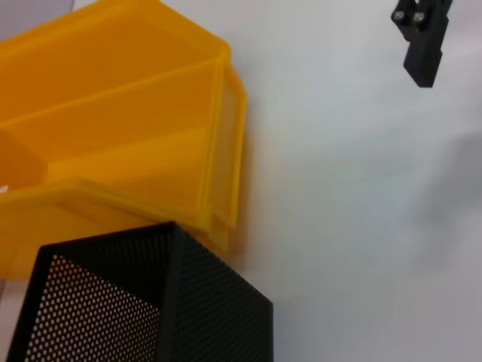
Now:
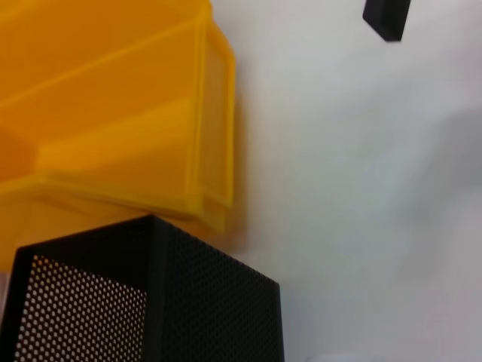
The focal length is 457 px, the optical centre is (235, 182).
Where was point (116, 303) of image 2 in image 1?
[119, 309]
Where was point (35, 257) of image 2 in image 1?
[55, 256]
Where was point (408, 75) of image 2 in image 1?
[402, 125]
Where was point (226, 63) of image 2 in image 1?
[238, 100]
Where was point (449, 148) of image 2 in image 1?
[435, 192]
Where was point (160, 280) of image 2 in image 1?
[175, 279]
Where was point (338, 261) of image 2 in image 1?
[330, 287]
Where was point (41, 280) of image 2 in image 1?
[57, 279]
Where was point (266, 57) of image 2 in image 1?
[273, 98]
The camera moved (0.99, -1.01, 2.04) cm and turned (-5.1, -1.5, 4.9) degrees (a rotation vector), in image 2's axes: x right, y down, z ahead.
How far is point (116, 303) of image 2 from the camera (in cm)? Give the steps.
Match in image 1: (119, 309)
Lens distortion: small
Corrected for the turn = (119, 309) rotated by (5.1, 1.5, -4.9) degrees = (143, 274)
Shift in y = 274 - 303 = -29 px
Pixels from centre = 274 - 182 = 92 px
Depth = (focal length * move down - pixels from centre * move ahead) / shift = (457 * (-1.01) - 92 * 2.04) / (-29) = (-461.57 - 187.68) / (-29) = -649.25 / (-29) = 22.4 cm
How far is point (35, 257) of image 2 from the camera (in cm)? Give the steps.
Match in image 1: (55, 256)
Lens distortion: small
Corrected for the turn = (55, 256) rotated by (5.1, 1.5, -4.9) degrees = (76, 228)
Shift in x = 76 - 35 = 41 px
Pixels from centre = 76 - 235 = -159 px
Depth = (focal length * move right - pixels from centre * move ahead) / shift = (457 * 0.99 - (-159) * 2.04) / 41 = (452.43 - (-324.36)) / 41 = 776.79 / 41 = 18.9 cm
